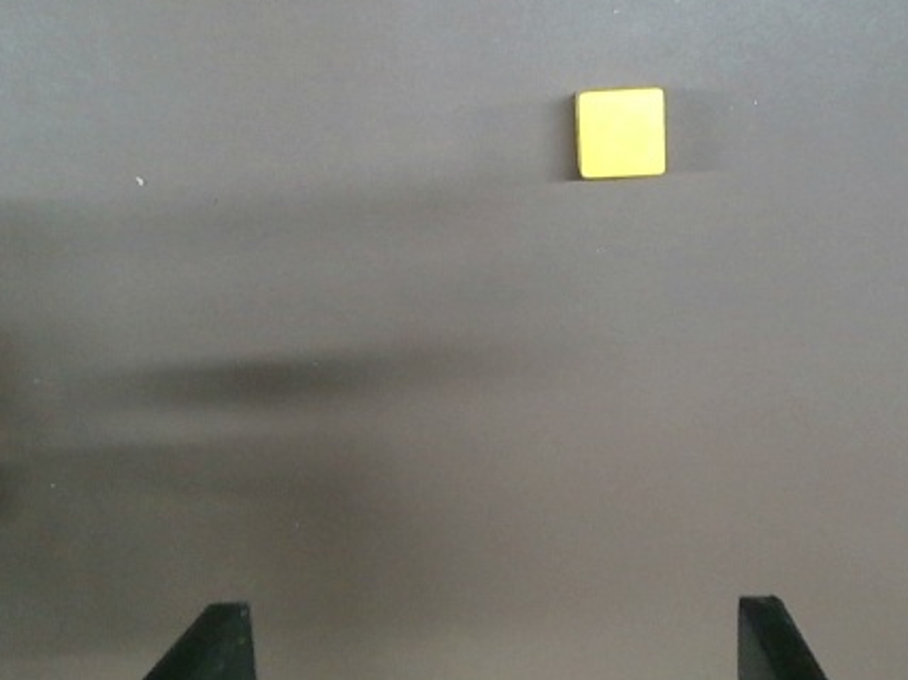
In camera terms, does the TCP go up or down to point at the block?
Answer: up
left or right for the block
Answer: right
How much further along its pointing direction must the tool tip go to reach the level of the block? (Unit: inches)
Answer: approx. 13 inches
